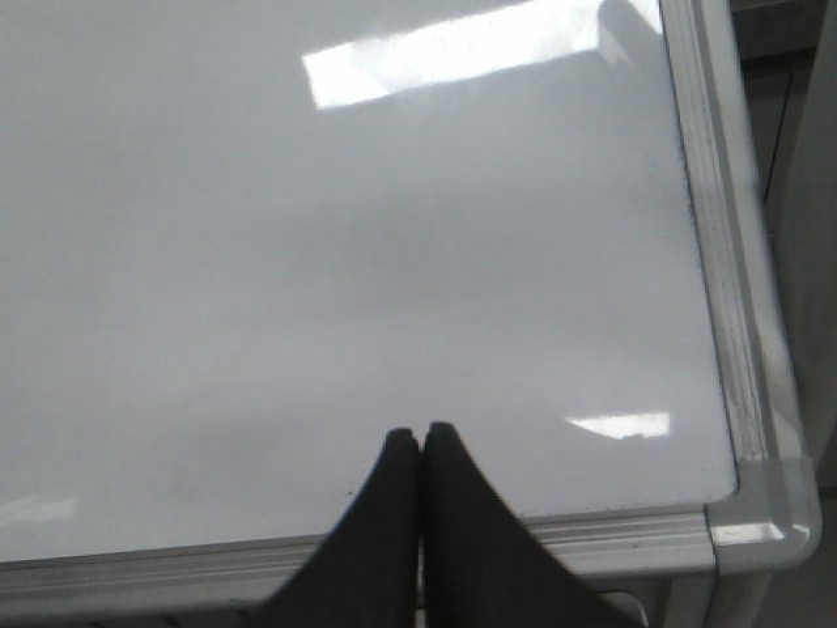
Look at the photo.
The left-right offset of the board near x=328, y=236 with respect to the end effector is 3.1cm left.
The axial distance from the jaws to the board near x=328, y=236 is 11.3cm.
